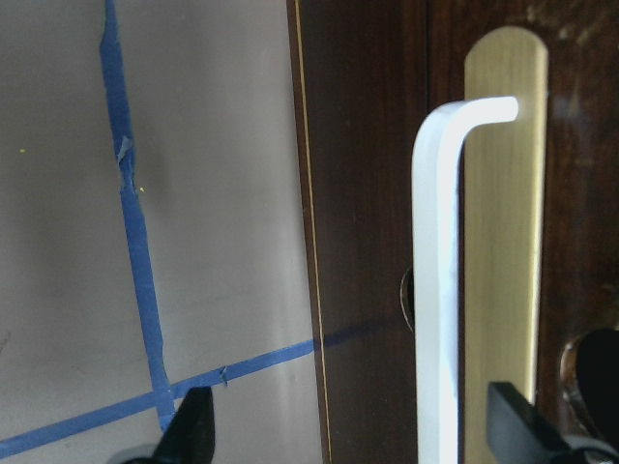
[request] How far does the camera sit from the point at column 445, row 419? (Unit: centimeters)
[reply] 14.7 centimeters.
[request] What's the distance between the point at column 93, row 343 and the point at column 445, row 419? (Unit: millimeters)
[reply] 184 millimeters.
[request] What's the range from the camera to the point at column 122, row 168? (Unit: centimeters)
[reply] 23.2 centimeters.
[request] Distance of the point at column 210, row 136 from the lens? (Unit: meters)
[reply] 0.251 meters.
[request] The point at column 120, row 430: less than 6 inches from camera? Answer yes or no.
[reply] No.
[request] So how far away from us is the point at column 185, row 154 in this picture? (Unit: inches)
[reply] 9.7 inches.
